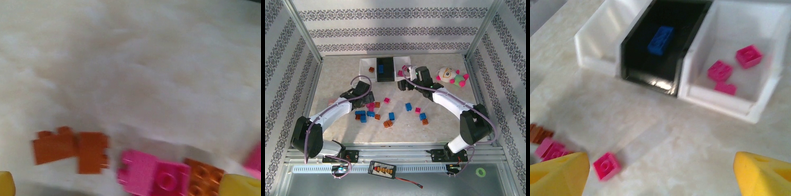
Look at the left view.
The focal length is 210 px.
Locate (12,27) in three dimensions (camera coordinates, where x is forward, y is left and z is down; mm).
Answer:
(192, 112, -67)

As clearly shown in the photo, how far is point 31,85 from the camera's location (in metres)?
0.185

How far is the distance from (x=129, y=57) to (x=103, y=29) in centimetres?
3.8

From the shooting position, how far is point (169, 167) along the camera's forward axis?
0.558ft

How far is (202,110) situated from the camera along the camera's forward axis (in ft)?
0.676

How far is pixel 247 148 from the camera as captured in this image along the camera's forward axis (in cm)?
20.7

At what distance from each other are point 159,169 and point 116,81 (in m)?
0.087

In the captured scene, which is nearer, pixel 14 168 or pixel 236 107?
pixel 14 168

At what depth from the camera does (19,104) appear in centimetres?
18.1

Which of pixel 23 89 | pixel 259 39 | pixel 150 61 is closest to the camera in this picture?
pixel 23 89

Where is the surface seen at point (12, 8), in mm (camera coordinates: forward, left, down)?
(195, 114, -87)

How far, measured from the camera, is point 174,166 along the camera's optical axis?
6.72 inches

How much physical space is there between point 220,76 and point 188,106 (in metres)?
0.047

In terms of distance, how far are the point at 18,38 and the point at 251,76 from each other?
0.232 metres

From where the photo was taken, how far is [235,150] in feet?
0.671

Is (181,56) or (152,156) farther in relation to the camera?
(181,56)

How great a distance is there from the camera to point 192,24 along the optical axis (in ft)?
0.723

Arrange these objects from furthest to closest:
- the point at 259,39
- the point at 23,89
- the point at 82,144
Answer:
the point at 259,39 > the point at 23,89 > the point at 82,144

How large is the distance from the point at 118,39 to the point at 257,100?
15.1 cm

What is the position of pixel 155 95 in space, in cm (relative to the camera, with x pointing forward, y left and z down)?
(20.1, -2.3, -0.2)

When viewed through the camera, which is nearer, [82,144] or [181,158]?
[82,144]

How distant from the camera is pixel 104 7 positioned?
0.209m
